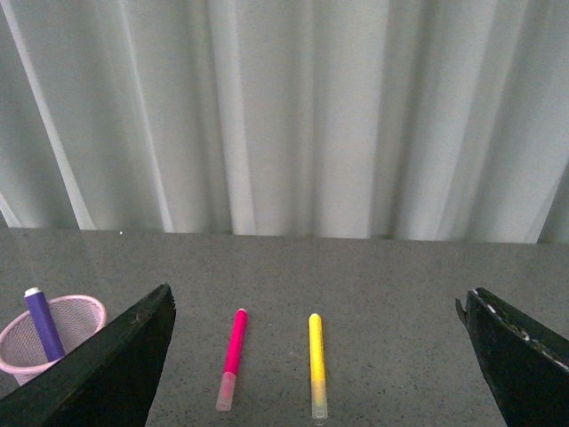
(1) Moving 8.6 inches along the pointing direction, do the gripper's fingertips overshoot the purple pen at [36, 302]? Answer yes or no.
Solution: Yes.
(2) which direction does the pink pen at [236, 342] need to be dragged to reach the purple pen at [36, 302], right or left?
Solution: Left.
